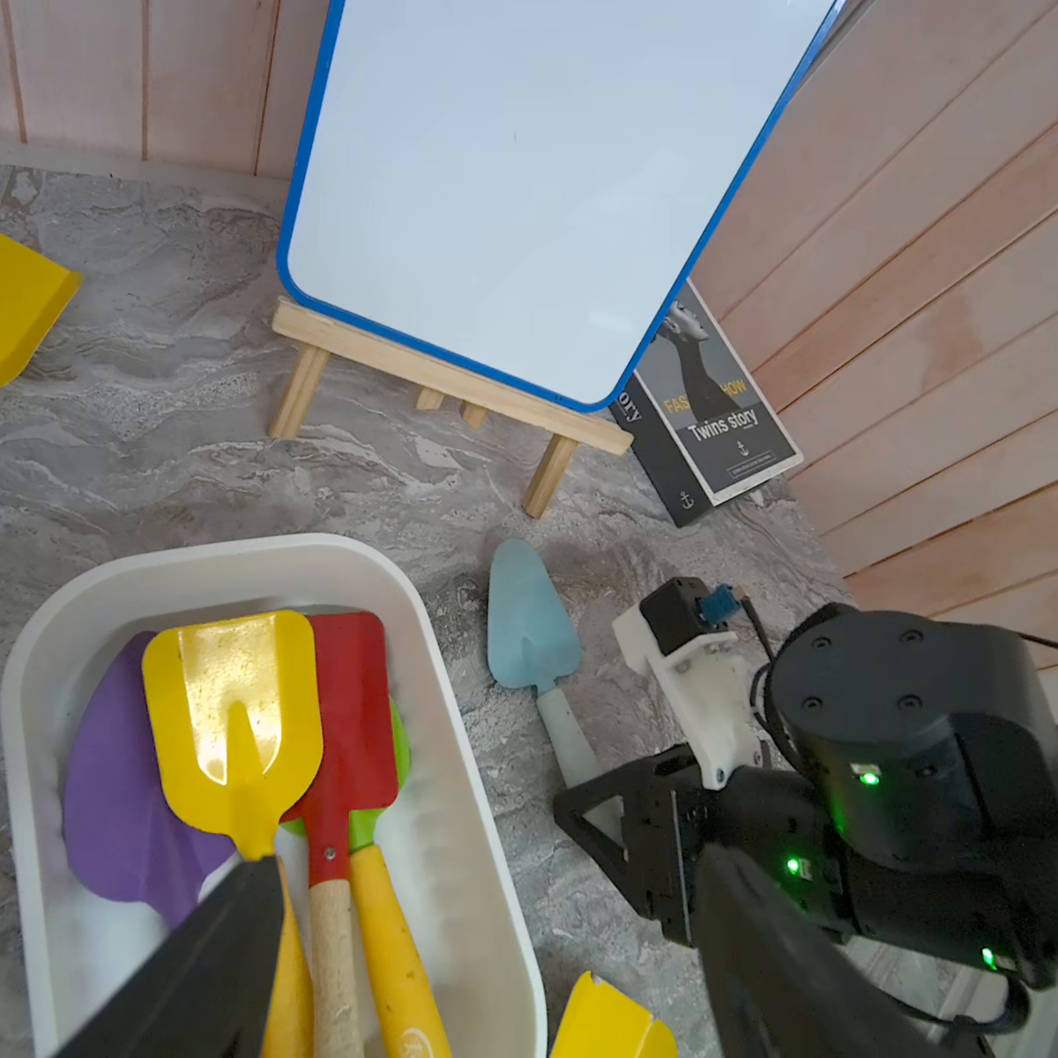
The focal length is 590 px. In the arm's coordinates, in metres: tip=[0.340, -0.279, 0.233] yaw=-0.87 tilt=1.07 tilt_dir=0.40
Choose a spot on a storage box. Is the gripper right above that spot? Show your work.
Storage box: pixel (44, 659)
Going straight down, the gripper lands at: (256, 901)
Gap right in the image ≈ -0.096 m
Gap up in the image ≈ 0.072 m
Image right, in the arm's axes = (cos(yaw), sin(yaw)) = (cos(-0.87), sin(-0.87)) = (0.645, -0.764)
Image up, in the arm's axes = (-sin(yaw), cos(yaw)) = (0.764, 0.645)
Move = gap right × image right + gap up × image up = -0.096 × (0.645, -0.764) + 0.072 × (0.764, 0.645) = (-0.007, 0.120) m
Goal = tip + move = (0.340, -0.279) + (-0.007, 0.120) = (0.333, -0.159) m
Length of the move = √((-0.007)² + 0.120²) = 0.120 m
Lined up (within 0.02 m)? 0.120 ≥ 0.02, so no
